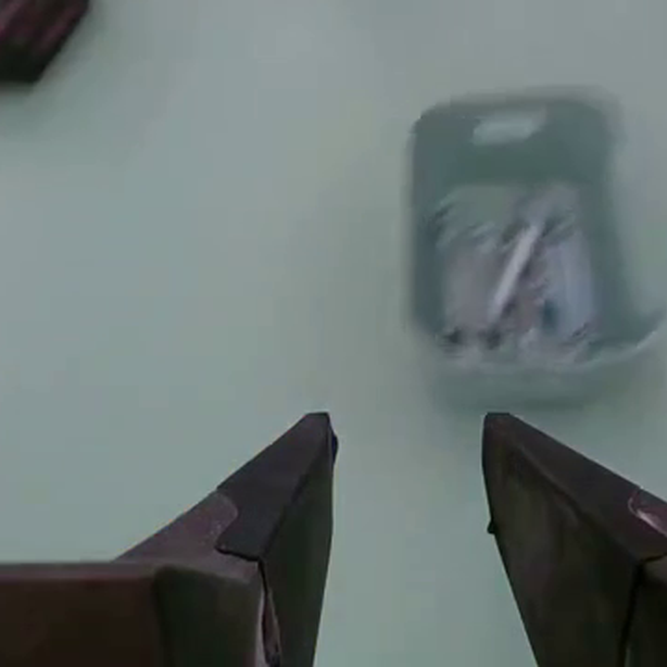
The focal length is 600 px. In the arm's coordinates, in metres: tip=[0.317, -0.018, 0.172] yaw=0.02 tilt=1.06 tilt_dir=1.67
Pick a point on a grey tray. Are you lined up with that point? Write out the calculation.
Grey tray: pixel (528, 251)
Spot straight below the gripper: (439, 647)
Error right in the picture ≈ 0.063 m
Error up in the picture ≈ 0.175 m
Picture right, in the arm's axes = (cos(yaw), sin(yaw)) = (cos(0.02), sin(0.02)) = (1.000, 0.020)
Picture up, in the arm's axes = (-sin(yaw), cos(yaw)) = (-0.020, 1.000)
Move = error right × picture right + error up × picture up = 0.063 × (1.000, 0.020) + 0.175 × (-0.020, 1.000) = (0.059, 0.176) m
New position = tip + move = (0.317, -0.018) + (0.059, 0.176) = (0.376, 0.158) m
Distance to move = √(0.059² + 0.176²) = 0.186 m
Lined up (within 0.02 m)? 0.186 ≥ 0.02, so no
